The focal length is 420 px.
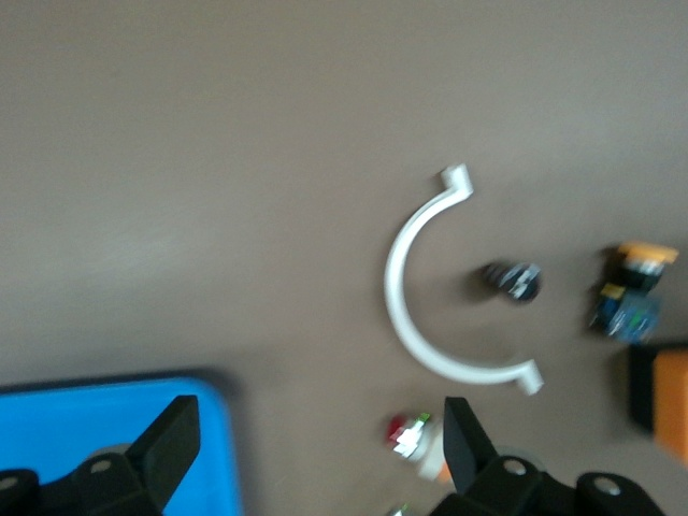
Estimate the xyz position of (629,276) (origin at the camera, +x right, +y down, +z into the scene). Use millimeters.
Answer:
(230, 12, 336)

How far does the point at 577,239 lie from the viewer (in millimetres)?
353

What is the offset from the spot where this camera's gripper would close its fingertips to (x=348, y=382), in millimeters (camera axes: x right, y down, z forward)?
(12, 43, 201)

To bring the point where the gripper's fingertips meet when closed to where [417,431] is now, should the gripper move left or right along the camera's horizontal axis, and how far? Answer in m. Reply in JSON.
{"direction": "right", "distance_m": 0.069}

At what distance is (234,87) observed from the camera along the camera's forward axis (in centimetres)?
33.9

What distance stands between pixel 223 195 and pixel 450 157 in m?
0.193

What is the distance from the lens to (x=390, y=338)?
362mm

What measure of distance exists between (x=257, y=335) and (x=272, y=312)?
25 millimetres

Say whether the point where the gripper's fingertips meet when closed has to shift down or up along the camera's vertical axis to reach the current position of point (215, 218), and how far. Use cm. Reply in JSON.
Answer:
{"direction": "up", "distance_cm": 9.9}

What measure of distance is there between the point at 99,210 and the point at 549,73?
15.42 inches

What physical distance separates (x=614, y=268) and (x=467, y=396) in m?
0.168

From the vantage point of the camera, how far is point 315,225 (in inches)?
13.83

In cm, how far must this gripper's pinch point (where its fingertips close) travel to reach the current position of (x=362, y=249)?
20.4

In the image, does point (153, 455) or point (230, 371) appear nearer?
point (153, 455)

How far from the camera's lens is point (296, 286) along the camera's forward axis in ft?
1.170

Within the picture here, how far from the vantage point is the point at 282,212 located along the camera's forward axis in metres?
0.350

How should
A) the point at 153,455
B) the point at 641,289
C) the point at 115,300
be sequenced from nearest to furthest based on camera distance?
1. the point at 153,455
2. the point at 641,289
3. the point at 115,300

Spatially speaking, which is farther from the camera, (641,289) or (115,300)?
(115,300)

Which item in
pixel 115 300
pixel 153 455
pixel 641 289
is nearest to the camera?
pixel 153 455

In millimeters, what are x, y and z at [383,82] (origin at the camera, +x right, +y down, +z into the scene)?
(29, -147, 339)

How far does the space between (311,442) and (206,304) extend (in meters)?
0.153

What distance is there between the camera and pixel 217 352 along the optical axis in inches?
14.25

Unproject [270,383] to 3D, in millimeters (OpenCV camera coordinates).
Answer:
(-68, 106, 365)

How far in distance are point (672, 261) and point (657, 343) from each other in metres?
0.072

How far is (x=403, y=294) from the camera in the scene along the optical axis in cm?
35.7

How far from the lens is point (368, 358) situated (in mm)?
363

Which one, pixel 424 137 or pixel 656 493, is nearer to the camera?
pixel 424 137
